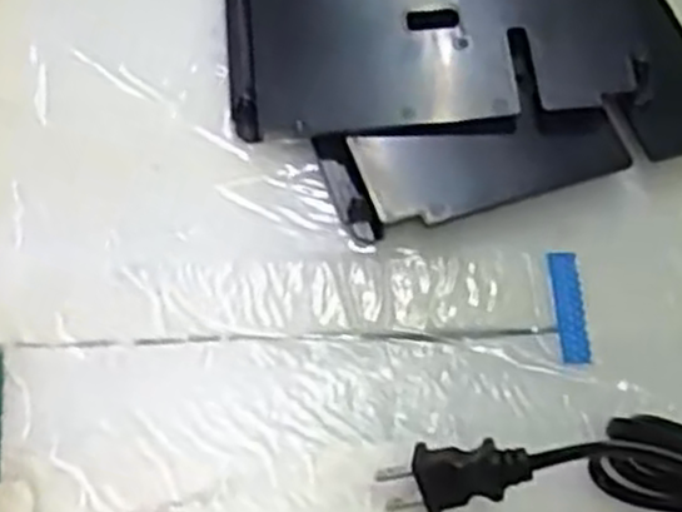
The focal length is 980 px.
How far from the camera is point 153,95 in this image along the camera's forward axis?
444 mm

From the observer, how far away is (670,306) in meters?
0.403

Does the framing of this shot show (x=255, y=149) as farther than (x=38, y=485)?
Yes

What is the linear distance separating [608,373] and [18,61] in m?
0.294

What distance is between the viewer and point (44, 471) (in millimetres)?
360

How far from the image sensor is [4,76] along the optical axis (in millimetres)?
445

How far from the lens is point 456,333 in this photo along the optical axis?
392 millimetres

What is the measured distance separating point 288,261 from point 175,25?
13.3 cm

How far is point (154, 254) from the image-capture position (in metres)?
0.405

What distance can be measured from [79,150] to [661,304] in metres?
0.258

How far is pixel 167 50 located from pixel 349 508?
224mm

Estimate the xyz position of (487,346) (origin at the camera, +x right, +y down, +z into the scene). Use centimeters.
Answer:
(5.8, 3.6, 39.1)

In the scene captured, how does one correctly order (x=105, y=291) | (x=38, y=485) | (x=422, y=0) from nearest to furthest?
(x=38, y=485) < (x=105, y=291) < (x=422, y=0)

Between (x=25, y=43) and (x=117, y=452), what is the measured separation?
202mm

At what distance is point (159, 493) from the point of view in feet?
1.185

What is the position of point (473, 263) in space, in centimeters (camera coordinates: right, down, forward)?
(5.5, 0.3, 41.0)

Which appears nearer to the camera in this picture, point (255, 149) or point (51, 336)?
point (51, 336)

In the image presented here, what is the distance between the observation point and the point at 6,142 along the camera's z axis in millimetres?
429

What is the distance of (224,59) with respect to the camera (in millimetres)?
450

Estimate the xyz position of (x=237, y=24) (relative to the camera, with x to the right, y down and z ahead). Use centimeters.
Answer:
(-4.8, -10.6, 45.5)

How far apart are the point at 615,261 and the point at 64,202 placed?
234 millimetres

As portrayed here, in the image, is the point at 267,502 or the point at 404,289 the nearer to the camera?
the point at 267,502

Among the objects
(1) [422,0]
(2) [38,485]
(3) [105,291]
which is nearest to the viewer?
(2) [38,485]
